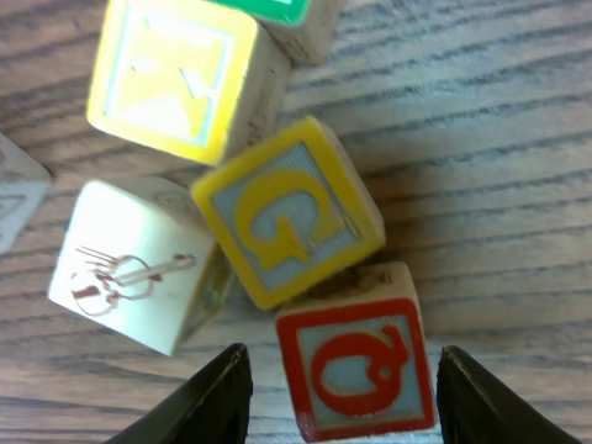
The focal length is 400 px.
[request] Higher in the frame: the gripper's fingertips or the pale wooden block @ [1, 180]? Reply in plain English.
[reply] The pale wooden block @ [1, 180] is higher in the frame.
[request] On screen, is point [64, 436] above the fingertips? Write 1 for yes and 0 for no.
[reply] 0.
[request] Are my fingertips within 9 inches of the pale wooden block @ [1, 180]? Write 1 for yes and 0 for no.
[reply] 1
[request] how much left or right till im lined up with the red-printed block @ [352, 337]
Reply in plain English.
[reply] The sideways correction needed to align the end effector with the red-printed block @ [352, 337] is 0.1 inches right.
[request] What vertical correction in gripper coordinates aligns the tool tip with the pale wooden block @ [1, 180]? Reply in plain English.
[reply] The TCP, moving up or down in the gripper's frame to center on the pale wooden block @ [1, 180], needs to go 1.5 inches up.
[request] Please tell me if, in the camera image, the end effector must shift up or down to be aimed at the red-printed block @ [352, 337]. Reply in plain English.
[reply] In the camera picture, the jaws need to travel toward the red-printed block @ [352, 337] by going up.
